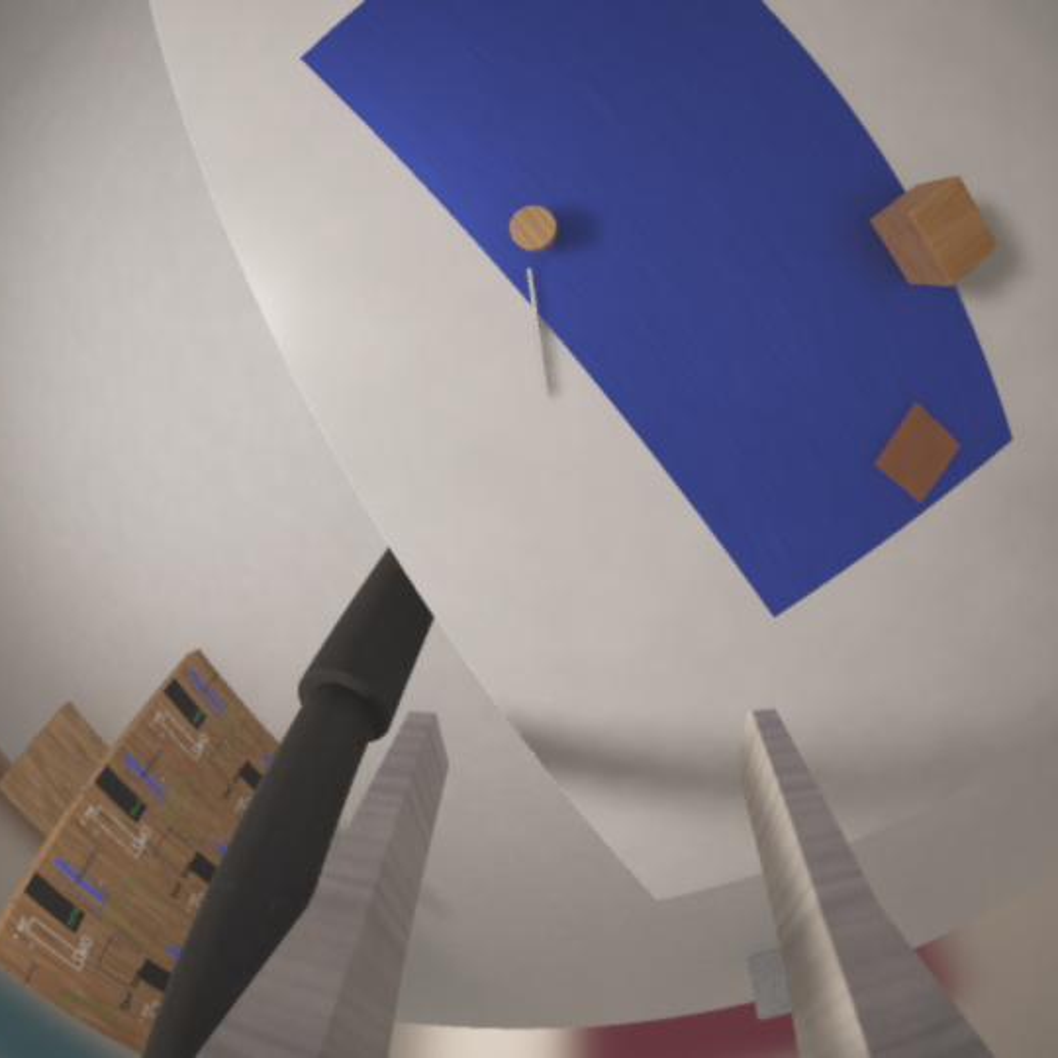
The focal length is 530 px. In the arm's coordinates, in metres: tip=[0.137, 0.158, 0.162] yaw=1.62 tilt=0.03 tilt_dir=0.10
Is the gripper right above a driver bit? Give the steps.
Driver bit: pixel (537, 332)
Spot straight below the gripper: (589, 431)
Offset right in the image ~ -0.030 m
Offset up in the image ~ 0.064 m
Image right, in the arm's axes = (cos(yaw), sin(yaw)) = (cos(1.62), sin(1.62)) = (-0.049, 0.999)
Image up, in the arm's axes = (-sin(yaw), cos(yaw)) = (-0.999, -0.049)
Move = offset right * image right + offset up * image up = -0.030 * (-0.049, 0.999) + 0.064 * (-0.999, -0.049) = (-0.062, -0.033) m
Target = tip + move = (0.137, 0.158) + (-0.062, -0.033) = (0.075, 0.125) m
Distance to move = sqrt((-0.062)**2 + (-0.033)**2) = 0.070 m
Lined up (within 0.02 m)? 0.070 >= 0.02, so no
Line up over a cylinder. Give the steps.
Cylinder: pixel (533, 228)
Spot straight below the gripper: (589, 431)
Offset right in the image ~ -0.029 m
Offset up in the image ~ 0.124 m
Image right, in the arm's axes = (cos(yaw), sin(yaw)) = (cos(1.62), sin(1.62)) = (-0.049, 0.999)
Image up, in the arm's axes = (-sin(yaw), cos(yaw)) = (-0.999, -0.049)
Move = offset right * image right + offset up * image up = -0.029 * (-0.049, 0.999) + 0.124 * (-0.999, -0.049) = (-0.122, -0.035) m
Target = tip + move = (0.137, 0.158) + (-0.122, -0.035) = (0.015, 0.123) m
Distance to move = sqrt((-0.122)**2 + (-0.035)**2) = 0.127 m
Lined up already (within 0.02 m)? 0.127 >= 0.02, so no
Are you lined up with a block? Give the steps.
Block: pixel (935, 232)
Spot straight below the gripper: (589, 431)
Offset right in the image ~ 0.195 m
Offset up in the image ~ 0.141 m
Image right, in the arm's axes = (cos(yaw), sin(yaw)) = (cos(1.62), sin(1.62)) = (-0.049, 0.999)
Image up, in the arm's axes = (-sin(yaw), cos(yaw)) = (-0.999, -0.049)
Move = offset right * image right + offset up * image up = 0.195 * (-0.049, 0.999) + 0.141 * (-0.999, -0.049) = (-0.150, 0.188) m
Target = tip + move = (0.137, 0.158) + (-0.150, 0.188) = (-0.013, 0.346) m
Distance to move = sqrt((-0.150)**2 + 0.188**2) = 0.241 m
Lined up (within 0.02 m)? 0.241 >= 0.02, so no
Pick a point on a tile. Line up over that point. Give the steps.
Tile: pixel (917, 453)
Spot straight below the gripper: (589, 431)
Offset right in the image ~ 0.233 m
Offset up in the image ~ -0.006 m
Image right, in the arm's axes = (cos(yaw), sin(yaw)) = (cos(1.62), sin(1.62)) = (-0.049, 0.999)
Image up, in the arm's axes = (-sin(yaw), cos(yaw)) = (-0.999, -0.049)
Move = offset right * image right + offset up * image up = 0.233 * (-0.049, 0.999) + (-0.006) * (-0.999, -0.049) = (-0.005, 0.233) m
Target = tip + move = (0.137, 0.158) + (-0.005, 0.233) = (0.132, 0.391) m
Distance to move = sqrt((-0.005)**2 + 0.233**2) = 0.233 m
Lined up already (within 0.02 m)? 0.233 >= 0.02, so no
